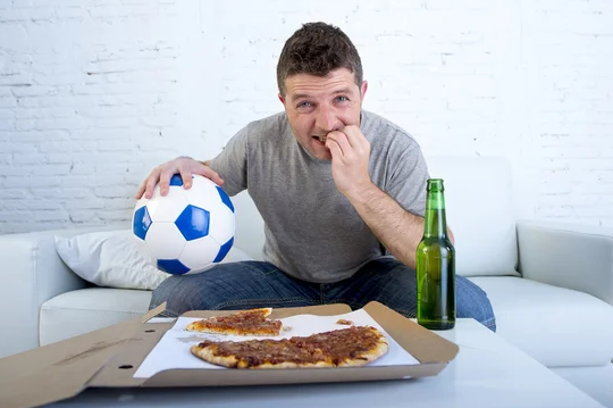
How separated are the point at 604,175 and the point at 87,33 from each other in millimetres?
2645

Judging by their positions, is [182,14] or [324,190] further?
[182,14]

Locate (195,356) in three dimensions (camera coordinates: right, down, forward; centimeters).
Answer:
(-17, 23, 93)

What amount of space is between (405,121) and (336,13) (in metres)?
0.62

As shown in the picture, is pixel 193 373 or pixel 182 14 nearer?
pixel 193 373

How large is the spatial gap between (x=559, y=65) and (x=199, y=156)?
5.98ft

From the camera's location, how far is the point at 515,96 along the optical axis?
295 centimetres

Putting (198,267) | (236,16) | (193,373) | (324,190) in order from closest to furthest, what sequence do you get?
(193,373), (198,267), (324,190), (236,16)

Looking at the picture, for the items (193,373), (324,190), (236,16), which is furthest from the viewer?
(236,16)

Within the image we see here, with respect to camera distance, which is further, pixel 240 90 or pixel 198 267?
pixel 240 90

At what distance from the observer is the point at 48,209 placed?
3044 millimetres

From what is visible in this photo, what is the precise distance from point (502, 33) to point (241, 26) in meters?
1.28

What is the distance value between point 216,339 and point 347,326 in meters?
0.25

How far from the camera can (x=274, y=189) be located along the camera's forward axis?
198cm

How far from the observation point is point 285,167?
1.99 m

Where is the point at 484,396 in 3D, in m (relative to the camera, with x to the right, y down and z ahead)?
(0.23, 0.25, 0.80)

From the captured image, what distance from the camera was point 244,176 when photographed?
2.07m

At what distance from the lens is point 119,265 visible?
7.16 ft

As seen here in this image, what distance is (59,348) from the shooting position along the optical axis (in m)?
0.96

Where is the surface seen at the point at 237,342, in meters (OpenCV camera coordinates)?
(-0.11, 0.22, 0.98)

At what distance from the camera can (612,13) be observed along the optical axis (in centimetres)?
294

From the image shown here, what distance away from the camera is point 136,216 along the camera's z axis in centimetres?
162

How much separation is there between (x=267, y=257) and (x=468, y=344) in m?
1.10
